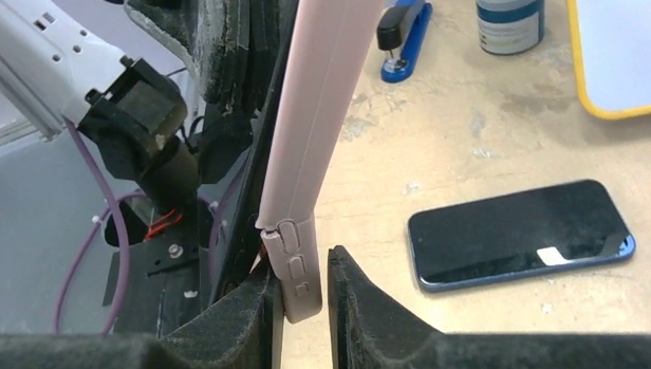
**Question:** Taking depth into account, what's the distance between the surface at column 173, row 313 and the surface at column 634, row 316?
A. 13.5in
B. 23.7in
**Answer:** A

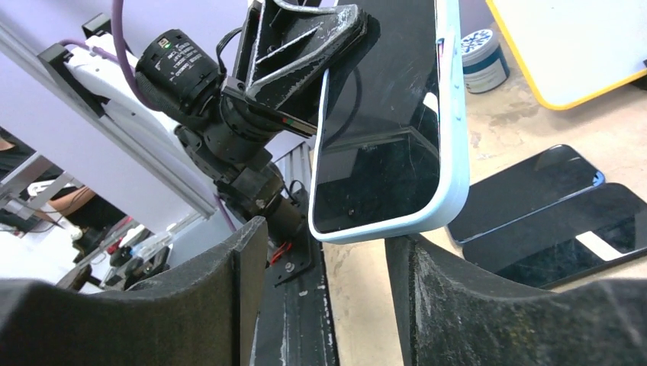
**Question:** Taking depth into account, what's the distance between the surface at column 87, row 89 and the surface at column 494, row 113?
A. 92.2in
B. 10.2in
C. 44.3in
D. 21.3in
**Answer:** D

